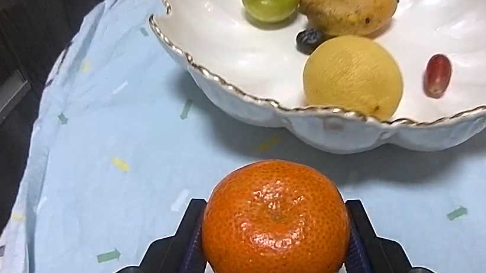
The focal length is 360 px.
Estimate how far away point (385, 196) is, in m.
0.19
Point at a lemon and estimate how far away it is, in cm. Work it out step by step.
Position in the image: (349, 73)
Edges: (305, 64), (402, 84)
Size in pixels = √((402 - 305)² + (84 - 64)²) = 99 px
Real size ≈ 5.3 cm
Depth = focal length · real size / size in pixels = 360 · 5.3 / 99 = 19.3 cm
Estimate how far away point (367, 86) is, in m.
0.18
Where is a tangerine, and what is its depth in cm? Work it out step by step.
Position in the image: (277, 225)
Edges: (203, 213), (345, 249)
Size in pixels = √((345 - 203)² + (249 - 213)²) = 146 px
Real size ≈ 4.1 cm
Depth = focal length · real size / size in pixels = 360 · 4.1 / 146 = 10.1 cm
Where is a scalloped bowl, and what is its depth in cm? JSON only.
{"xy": [457, 9], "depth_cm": 28.2}
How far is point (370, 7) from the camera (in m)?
0.25
